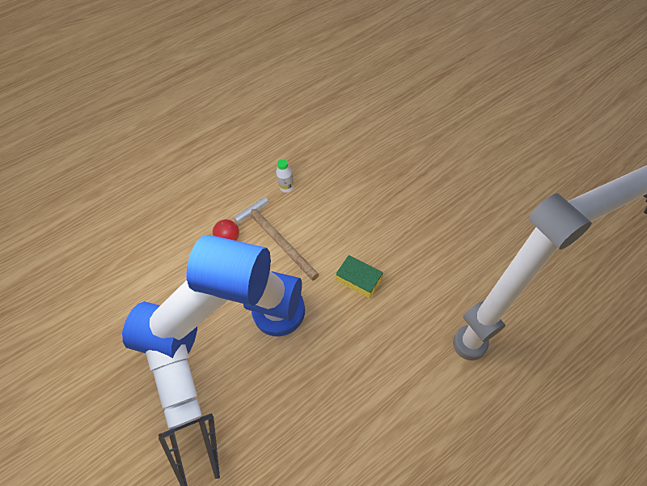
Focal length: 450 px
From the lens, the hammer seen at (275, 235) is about 126cm away.
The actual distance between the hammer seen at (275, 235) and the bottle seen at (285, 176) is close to 18cm.
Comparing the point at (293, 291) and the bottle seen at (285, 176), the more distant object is the bottle seen at (285, 176).
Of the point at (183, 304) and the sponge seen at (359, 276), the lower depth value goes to the point at (183, 304).
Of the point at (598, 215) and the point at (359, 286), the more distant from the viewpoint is the point at (359, 286).
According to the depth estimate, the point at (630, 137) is 141cm from the camera.
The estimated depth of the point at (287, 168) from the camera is 130cm.
